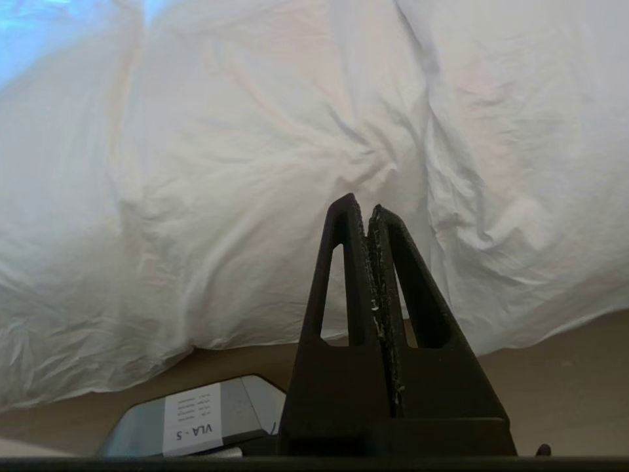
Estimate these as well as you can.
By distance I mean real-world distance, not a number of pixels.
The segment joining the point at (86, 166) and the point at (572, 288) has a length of 63.8 cm.
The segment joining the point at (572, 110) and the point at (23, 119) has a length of 74.2 cm.
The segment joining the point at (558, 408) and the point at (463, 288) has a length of 44.8 cm.
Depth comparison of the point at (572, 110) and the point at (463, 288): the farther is the point at (463, 288).
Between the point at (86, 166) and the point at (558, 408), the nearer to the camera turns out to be the point at (86, 166).
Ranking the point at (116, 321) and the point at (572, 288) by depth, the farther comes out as the point at (116, 321).
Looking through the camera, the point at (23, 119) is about 65.2 cm away.
